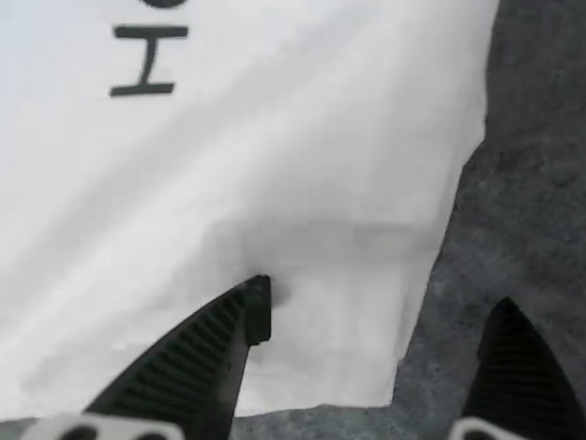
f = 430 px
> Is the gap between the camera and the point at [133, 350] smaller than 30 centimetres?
Yes
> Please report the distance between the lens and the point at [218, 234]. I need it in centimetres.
~14 centimetres
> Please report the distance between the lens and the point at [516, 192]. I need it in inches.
~5 inches
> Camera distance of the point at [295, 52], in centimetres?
~12 centimetres
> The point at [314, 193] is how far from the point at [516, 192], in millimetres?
~61 millimetres
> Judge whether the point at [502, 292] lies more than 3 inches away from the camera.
Yes
